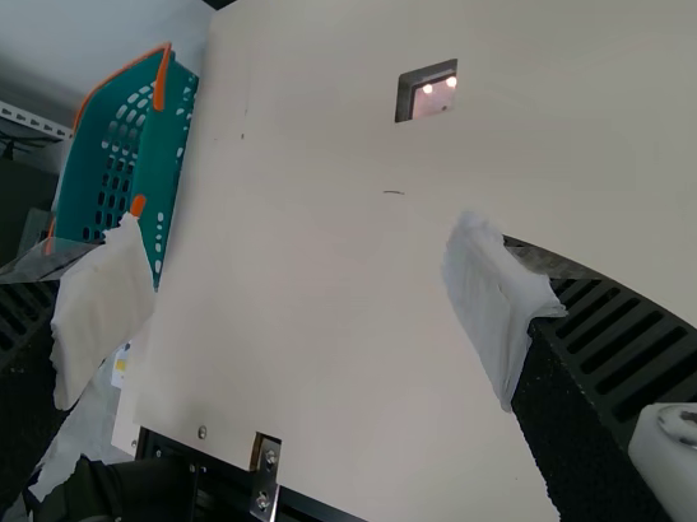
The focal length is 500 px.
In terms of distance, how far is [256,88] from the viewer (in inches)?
24.95

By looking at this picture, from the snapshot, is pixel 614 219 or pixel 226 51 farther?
pixel 226 51

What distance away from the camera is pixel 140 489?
1.708 feet

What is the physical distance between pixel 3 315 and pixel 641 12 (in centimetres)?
42.9

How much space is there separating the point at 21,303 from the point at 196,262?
0.580m

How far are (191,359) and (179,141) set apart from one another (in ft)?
1.038

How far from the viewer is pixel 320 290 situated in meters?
0.500

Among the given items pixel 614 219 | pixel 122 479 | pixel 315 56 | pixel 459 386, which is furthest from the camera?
pixel 315 56

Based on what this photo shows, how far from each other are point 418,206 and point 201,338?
320 millimetres

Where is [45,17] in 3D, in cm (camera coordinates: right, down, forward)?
(-56.9, -45.8, 89.8)

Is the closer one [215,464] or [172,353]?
[215,464]

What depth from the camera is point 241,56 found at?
66.9 cm

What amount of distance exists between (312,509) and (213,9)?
70.9 centimetres

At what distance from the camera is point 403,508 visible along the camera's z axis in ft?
1.304

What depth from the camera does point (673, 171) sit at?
331 mm

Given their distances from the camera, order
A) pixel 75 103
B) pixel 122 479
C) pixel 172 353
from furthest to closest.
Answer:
1. pixel 75 103
2. pixel 172 353
3. pixel 122 479

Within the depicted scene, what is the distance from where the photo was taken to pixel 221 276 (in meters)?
0.605

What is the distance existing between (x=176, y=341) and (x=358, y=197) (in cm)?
31.8

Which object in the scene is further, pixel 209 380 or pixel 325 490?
pixel 209 380

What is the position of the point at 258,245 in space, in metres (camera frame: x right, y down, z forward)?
(-0.104, -0.018, 0.572)

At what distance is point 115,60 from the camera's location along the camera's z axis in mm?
1020

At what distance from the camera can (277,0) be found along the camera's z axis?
2.107ft

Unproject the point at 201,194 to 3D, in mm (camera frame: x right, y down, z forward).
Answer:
(-198, -90, 666)
